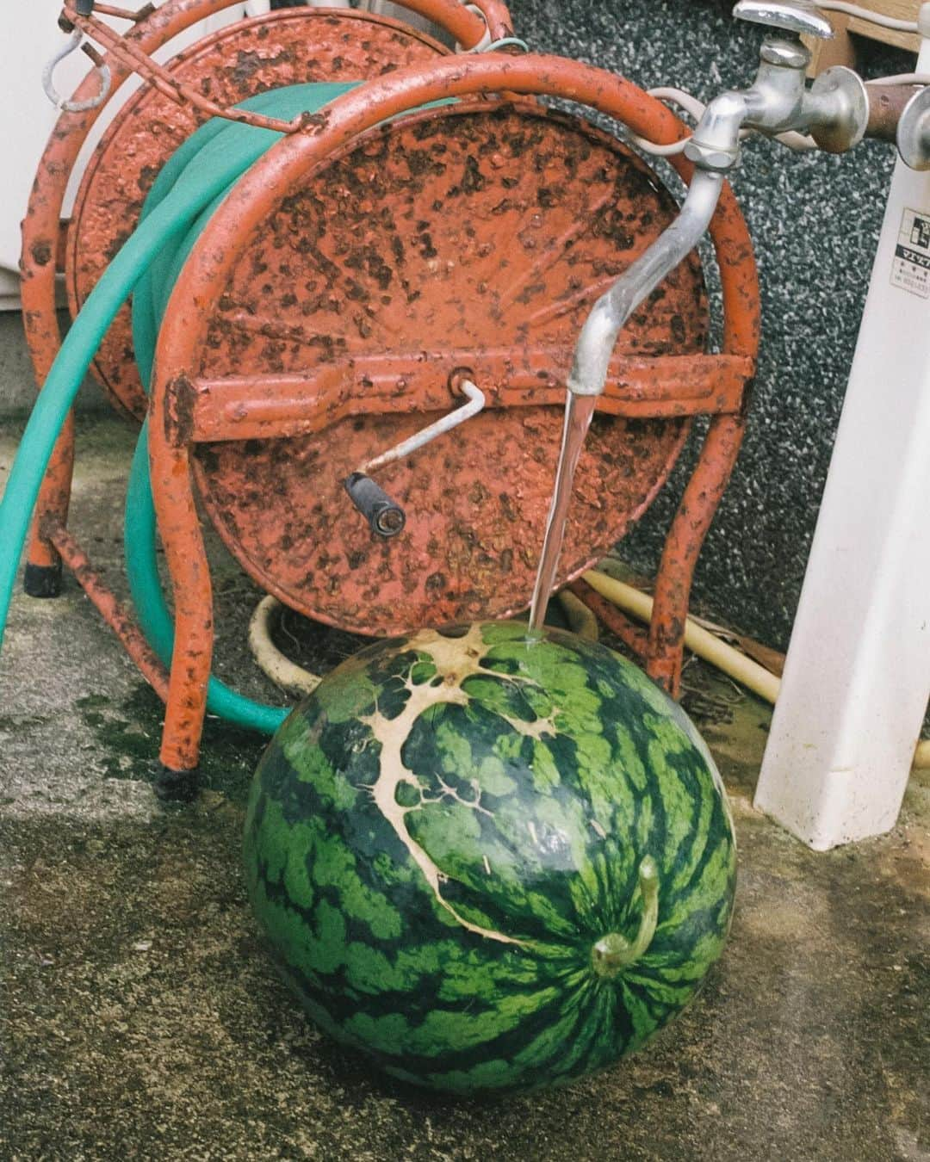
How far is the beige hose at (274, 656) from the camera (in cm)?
271.9
